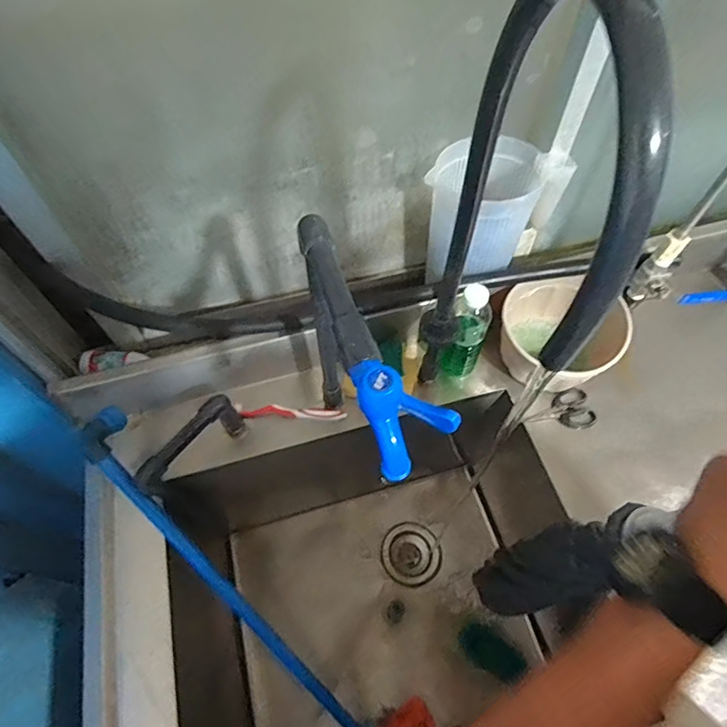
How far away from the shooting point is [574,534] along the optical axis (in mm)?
473

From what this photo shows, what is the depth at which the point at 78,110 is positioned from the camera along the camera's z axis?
486 mm

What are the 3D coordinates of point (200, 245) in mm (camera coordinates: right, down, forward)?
(-226, -163, 660)

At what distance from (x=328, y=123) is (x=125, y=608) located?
0.631 metres

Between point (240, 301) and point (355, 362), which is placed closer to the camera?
point (355, 362)

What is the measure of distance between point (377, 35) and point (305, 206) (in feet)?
0.726

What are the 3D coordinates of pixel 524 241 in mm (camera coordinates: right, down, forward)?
(256, -194, 760)

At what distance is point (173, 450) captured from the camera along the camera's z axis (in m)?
0.598

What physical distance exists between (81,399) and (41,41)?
408 mm

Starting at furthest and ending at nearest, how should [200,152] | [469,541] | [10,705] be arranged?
[469,541] > [10,705] > [200,152]

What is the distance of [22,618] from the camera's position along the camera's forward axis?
0.706 metres

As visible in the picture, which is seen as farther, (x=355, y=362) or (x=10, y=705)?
(x=10, y=705)

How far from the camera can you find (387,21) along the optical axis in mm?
493

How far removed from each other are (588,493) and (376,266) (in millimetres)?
458

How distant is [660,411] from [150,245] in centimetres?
76.1

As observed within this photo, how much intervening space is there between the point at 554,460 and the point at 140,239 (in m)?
0.628

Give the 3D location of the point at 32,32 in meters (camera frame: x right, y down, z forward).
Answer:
(-0.297, -0.297, 0.429)

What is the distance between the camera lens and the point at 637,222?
0.722ft

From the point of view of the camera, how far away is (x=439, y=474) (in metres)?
1.014

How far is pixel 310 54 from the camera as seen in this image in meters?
0.494

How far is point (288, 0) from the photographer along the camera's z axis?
0.448 meters

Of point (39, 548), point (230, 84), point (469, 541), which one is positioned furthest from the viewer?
point (469, 541)

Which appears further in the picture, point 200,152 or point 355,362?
point 200,152
